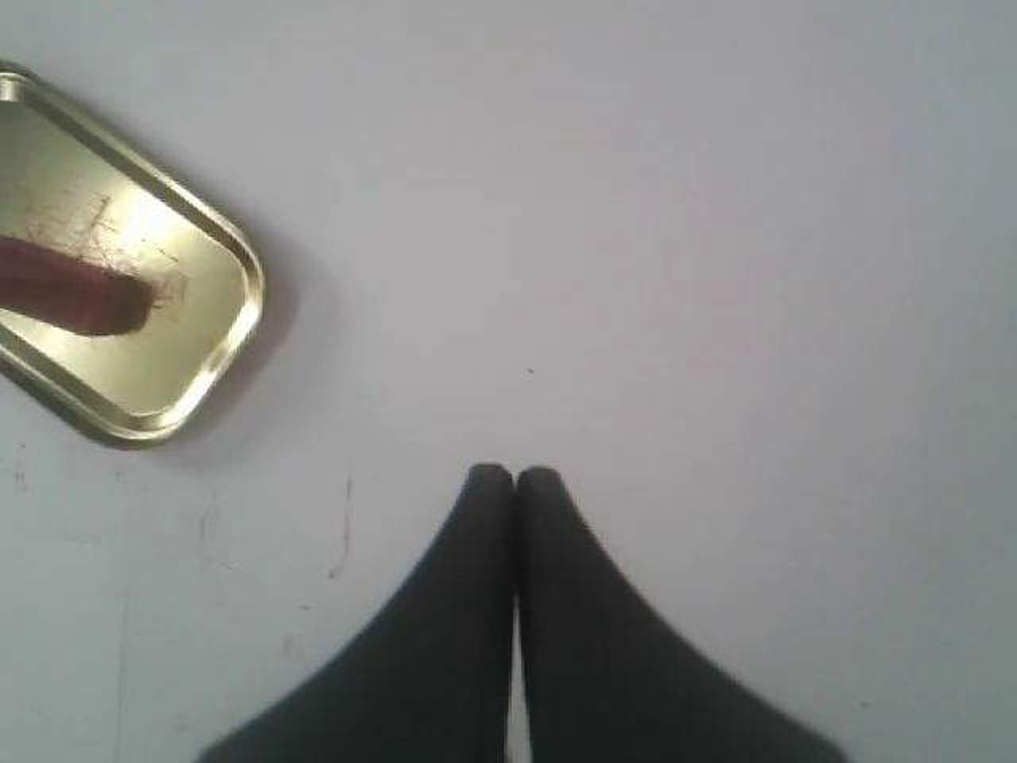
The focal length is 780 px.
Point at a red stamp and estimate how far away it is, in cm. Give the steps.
Pixel: (72, 293)
Opposite edges: (58, 326), (80, 259)
Size in pixels = sqrt((80 - 58)**2 + (326 - 259)**2) = 71 px
Physical size ~ 2.3 cm
Distance = focal length * physical size / size in pixels = 780 * 2.3 / 71 = 25.3 cm
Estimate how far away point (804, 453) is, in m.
0.26
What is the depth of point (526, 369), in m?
0.26
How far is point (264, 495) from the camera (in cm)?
26.0
